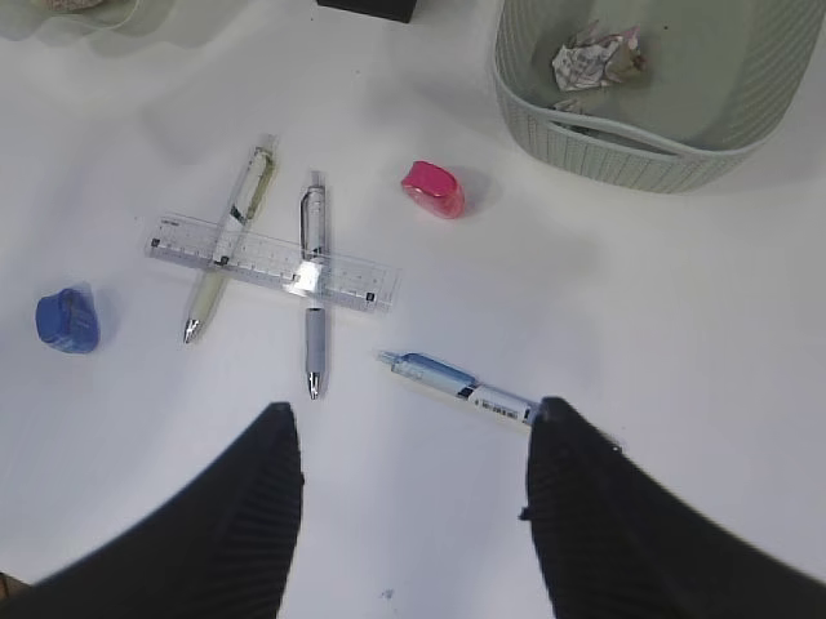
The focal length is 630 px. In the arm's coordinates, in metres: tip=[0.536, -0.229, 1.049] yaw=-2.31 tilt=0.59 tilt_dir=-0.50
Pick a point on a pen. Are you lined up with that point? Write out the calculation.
Pen: pixel (467, 391)
Where the gripper would land: (469, 391)
Gap right in the image ~ -0.001 m
Gap up in the image ~ 0.000 m
Image right, in the arm's axes = (cos(yaw), sin(yaw)) = (cos(-2.31), sin(-2.31)) = (-0.674, -0.739)
Image up, in the arm's axes = (-sin(yaw), cos(yaw)) = (0.739, -0.674)
Move = gap right * image right + gap up * image up = -0.001 * (-0.674, -0.739) + 0.000 * (0.739, -0.674) = (0.001, 0.001) m
Goal = tip + move = (0.536, -0.229) + (0.001, 0.001) = (0.537, -0.228) m
Length of the move = sqrt(0.001**2 + 0.001**2) = 0.001 m
Lined up (within 0.02 m)? 0.001 < 0.02, so yes
